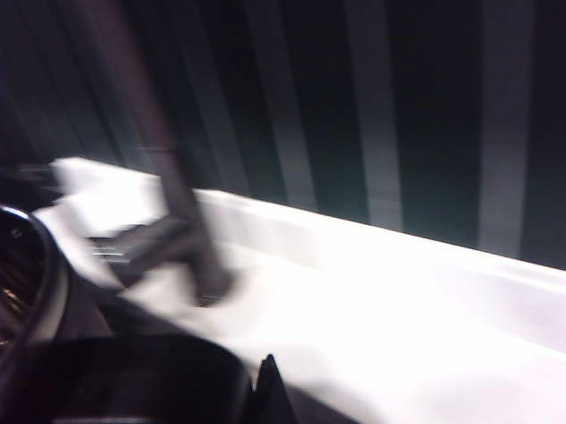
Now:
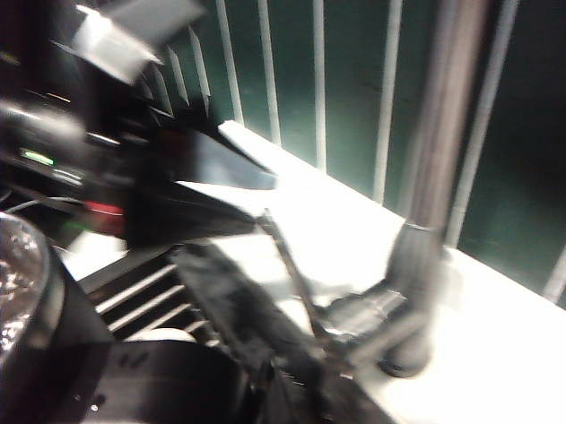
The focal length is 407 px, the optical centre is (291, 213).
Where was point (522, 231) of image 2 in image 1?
[276, 163]
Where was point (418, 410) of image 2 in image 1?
[225, 327]
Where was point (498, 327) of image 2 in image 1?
[291, 252]
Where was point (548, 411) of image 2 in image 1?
[329, 301]
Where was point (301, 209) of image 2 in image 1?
[137, 208]
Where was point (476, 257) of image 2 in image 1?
[264, 201]
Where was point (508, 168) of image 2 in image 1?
[249, 115]
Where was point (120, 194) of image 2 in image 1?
out of view
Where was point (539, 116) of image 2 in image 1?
[247, 66]
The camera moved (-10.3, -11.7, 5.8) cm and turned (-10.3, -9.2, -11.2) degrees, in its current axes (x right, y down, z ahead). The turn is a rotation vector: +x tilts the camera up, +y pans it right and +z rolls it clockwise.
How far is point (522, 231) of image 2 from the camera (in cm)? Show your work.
Same point in image 1: (276, 163)
Lens distortion: small
With the camera's turn undone = (276, 163) rotated by (10.3, 9.2, 11.2) degrees = (360, 90)
Parallax in x = 360 - 522 = -162 px
Pixels from centre = 360 - 291 = 69 px
Depth = (focal length * move right - pixels from centre * move ahead) / parallax = (407 * (-10.3) - 69 * 5.8) / (-162) = (-4192.1 - 400.2) / (-162) = -4592.3 / (-162) = 28.3 cm
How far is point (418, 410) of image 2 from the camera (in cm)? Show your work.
Same point in image 1: (225, 327)
Lens distortion: small
With the camera's turn undone = (225, 327) rotated by (10.3, 9.2, 11.2) degrees = (279, 242)
Parallax in y = 242 - 410 = -168 px
Pixels from centre = 242 - 213 = 29 px
Depth = (focal length * move down - pixels from centre * move ahead) / parallax = (407 * (-11.7) - 29 * 5.8) / (-168) = (-4761.9 - 168.2) / (-168) = -4930.1 / (-168) = 29.3 cm
